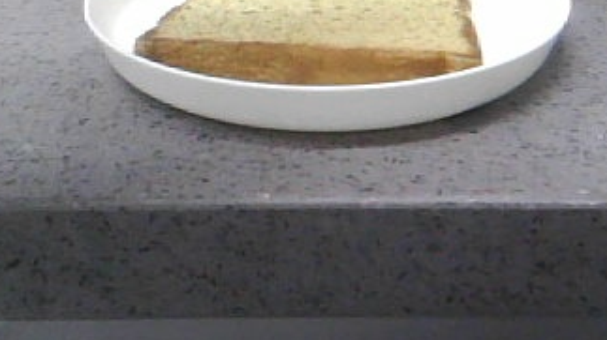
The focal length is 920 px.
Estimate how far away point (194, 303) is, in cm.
27.1
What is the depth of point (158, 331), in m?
0.30
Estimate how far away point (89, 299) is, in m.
0.27
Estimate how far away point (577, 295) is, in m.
0.27
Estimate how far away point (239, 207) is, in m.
0.26
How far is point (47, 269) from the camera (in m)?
0.27
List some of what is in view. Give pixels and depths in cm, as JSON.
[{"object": "white round plate", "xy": [523, 14], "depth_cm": 37.7}]
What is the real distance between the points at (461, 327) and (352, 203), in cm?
7.0
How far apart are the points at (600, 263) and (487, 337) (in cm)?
5.4
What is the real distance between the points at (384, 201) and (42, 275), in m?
0.10
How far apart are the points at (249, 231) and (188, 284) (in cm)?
2.5
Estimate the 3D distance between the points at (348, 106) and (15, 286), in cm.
11.0
